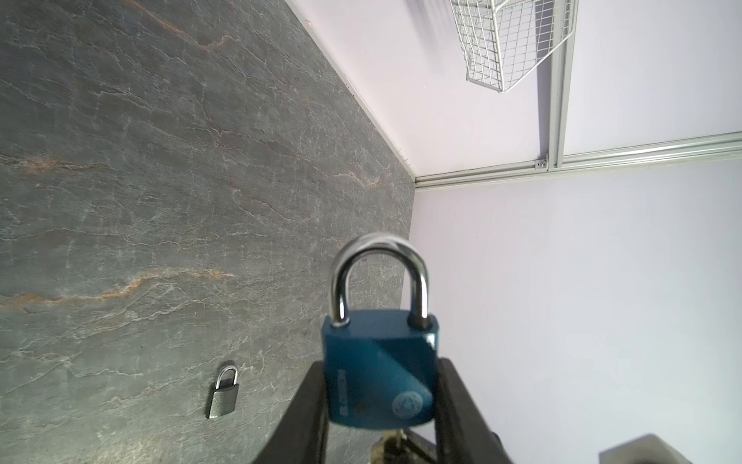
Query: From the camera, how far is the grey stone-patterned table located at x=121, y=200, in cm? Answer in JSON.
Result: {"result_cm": 24.7}
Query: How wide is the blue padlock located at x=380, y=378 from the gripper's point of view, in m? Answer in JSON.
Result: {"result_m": 0.036}
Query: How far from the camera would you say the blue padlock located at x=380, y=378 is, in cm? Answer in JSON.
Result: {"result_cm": 8.1}
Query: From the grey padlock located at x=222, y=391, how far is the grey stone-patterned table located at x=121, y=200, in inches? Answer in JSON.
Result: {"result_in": 8.9}
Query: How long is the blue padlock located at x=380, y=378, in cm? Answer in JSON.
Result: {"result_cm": 5.9}
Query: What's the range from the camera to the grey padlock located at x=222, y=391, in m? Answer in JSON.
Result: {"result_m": 0.312}
